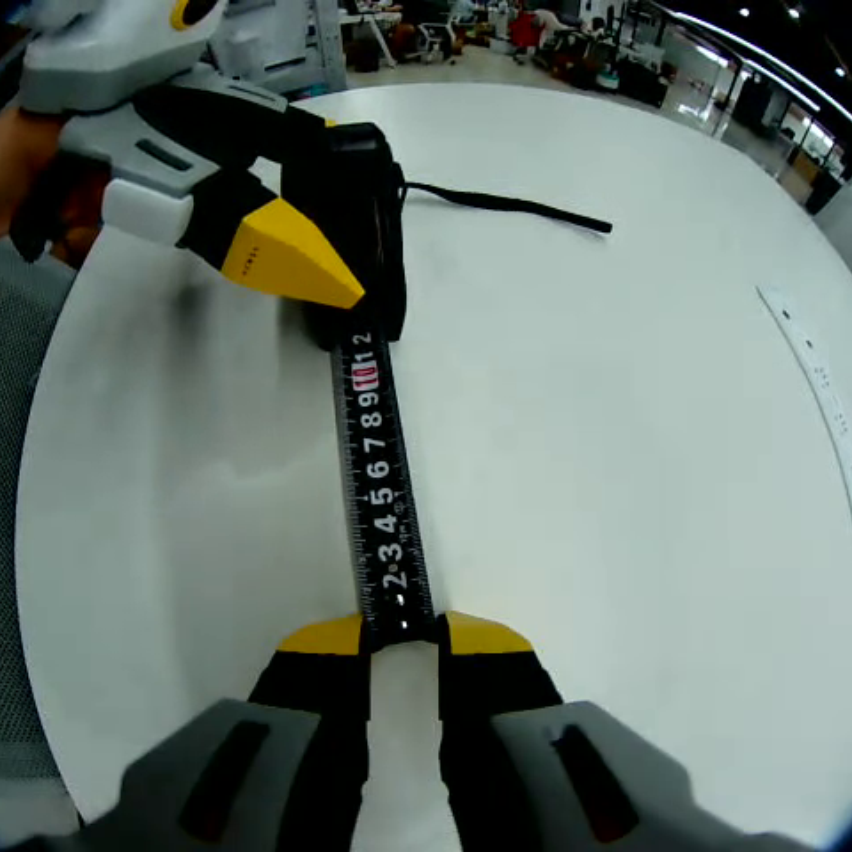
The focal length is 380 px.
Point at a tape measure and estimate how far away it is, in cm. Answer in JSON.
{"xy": [393, 586], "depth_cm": 11.4}
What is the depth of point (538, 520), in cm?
13.7
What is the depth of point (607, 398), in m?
0.15
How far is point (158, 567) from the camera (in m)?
0.13
